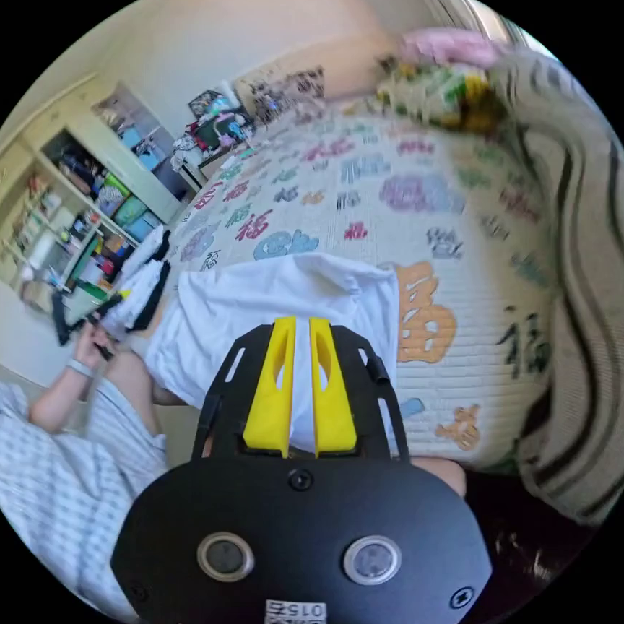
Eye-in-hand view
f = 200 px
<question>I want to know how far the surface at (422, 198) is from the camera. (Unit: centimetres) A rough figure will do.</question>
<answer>45 centimetres</answer>
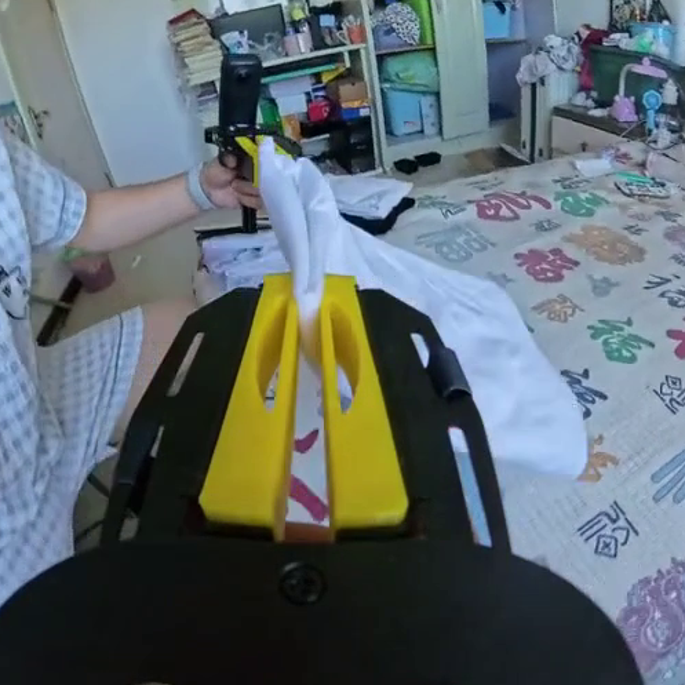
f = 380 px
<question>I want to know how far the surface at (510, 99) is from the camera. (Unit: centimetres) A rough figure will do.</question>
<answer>294 centimetres</answer>
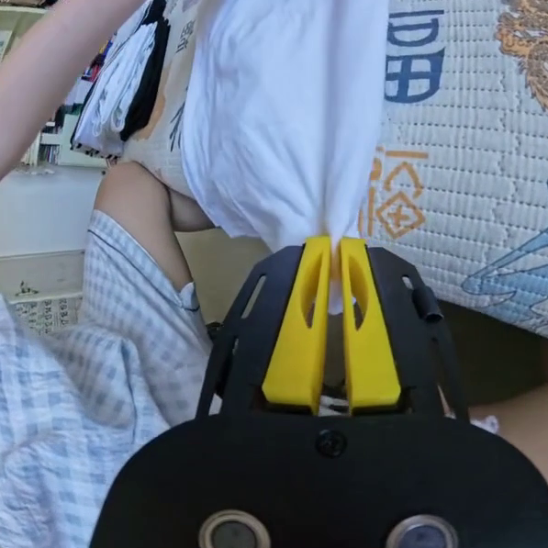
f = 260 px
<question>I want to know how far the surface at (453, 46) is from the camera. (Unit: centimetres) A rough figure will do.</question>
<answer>11 centimetres</answer>
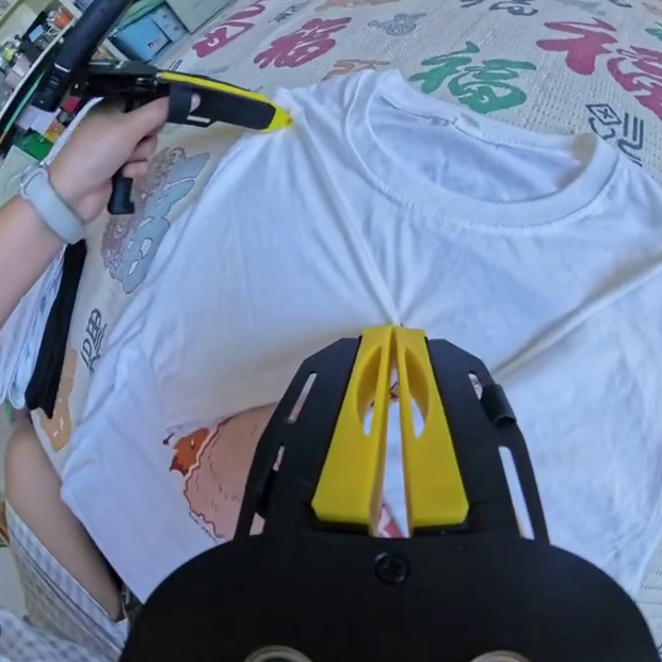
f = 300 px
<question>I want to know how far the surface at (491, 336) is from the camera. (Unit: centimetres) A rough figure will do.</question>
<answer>18 centimetres</answer>
